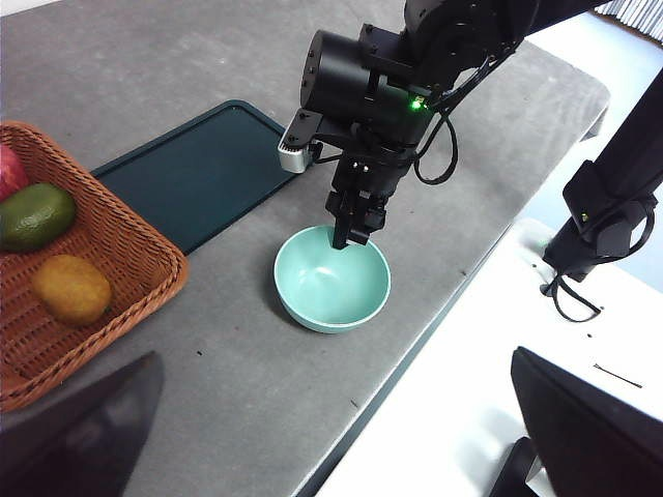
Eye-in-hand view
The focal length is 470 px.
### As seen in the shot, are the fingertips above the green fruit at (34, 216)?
No.

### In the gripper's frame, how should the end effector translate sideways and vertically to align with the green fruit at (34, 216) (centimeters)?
Go 29.3 cm to the left and 5.9 cm down.

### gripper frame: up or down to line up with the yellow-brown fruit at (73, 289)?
In the tool frame, the vertical direction toward the yellow-brown fruit at (73, 289) is down.

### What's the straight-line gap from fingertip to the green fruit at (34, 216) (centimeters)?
The green fruit at (34, 216) is 44.6 cm away.

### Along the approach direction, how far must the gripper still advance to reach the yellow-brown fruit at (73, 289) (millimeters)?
Looks like 274 mm.

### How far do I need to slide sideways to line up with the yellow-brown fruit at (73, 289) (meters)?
Estimate: 0.236 m to the left.

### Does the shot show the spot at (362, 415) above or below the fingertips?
In the shot, the spot at (362, 415) is below the fingertips.

